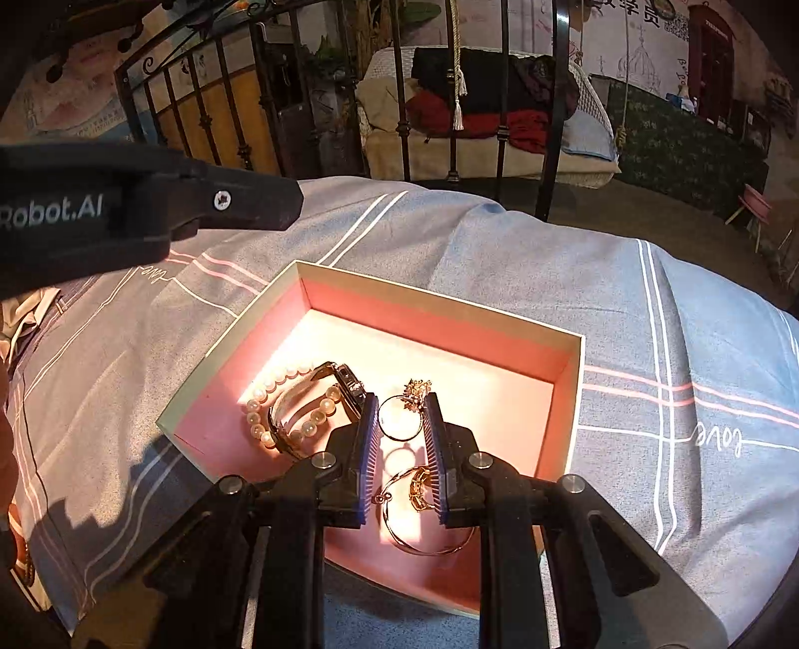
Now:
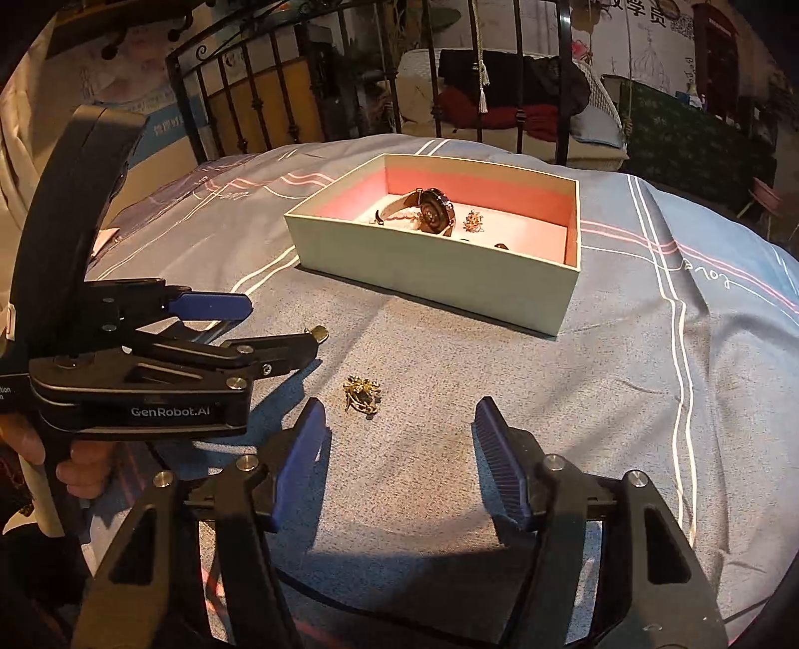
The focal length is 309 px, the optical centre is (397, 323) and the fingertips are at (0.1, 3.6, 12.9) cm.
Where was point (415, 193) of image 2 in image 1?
[326, 366]
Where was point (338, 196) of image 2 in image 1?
[238, 346]
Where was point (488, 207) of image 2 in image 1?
[445, 349]
